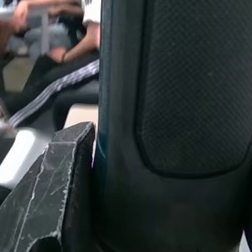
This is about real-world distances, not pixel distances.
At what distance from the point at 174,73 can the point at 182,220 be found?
32 millimetres

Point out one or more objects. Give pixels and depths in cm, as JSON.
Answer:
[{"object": "barrel", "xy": [182, 42], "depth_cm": 5.8}]

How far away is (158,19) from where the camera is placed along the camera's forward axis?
0.057 meters

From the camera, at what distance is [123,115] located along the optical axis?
0.067m

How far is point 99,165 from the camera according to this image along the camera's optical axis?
78mm

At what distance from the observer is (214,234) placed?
0.079 m

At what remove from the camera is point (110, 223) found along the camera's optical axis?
0.263ft

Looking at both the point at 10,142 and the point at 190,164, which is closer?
the point at 190,164

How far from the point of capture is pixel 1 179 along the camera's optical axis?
0.266m

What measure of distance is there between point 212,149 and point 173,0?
0.029 m

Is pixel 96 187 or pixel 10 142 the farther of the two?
pixel 10 142

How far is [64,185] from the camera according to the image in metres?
0.067

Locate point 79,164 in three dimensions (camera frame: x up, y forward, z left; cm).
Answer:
(-0.7, 7.5, 0.9)

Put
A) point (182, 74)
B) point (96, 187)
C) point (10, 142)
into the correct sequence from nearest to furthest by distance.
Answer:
point (182, 74)
point (96, 187)
point (10, 142)

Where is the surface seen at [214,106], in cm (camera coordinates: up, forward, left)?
(0.4, 6.4, -1.6)

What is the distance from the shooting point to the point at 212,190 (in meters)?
0.073
